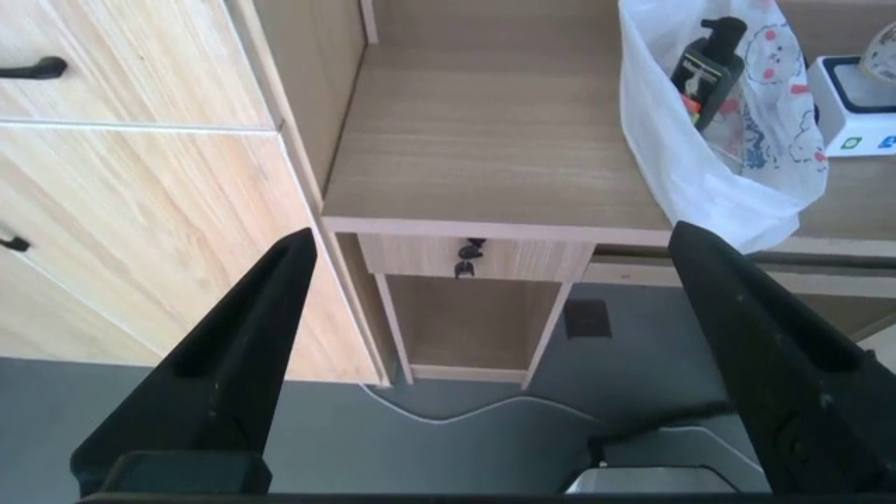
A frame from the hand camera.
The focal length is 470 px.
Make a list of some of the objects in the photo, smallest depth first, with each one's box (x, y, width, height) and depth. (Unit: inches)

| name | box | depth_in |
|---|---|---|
| wooden cabinet | [0, 0, 274, 130] | 14.4 |
| black pump bottle | [671, 17, 77, 115] | 19.9 |
| white box | [808, 56, 88, 101] | 20.4 |
| white plastic bag | [619, 0, 208, 253] | 20.6 |
| wooden cabinet | [0, 126, 378, 256] | 22.4 |
| wooden cabinet | [358, 234, 236, 47] | 22.7 |
| wooden cabinet | [0, 249, 160, 116] | 35.7 |

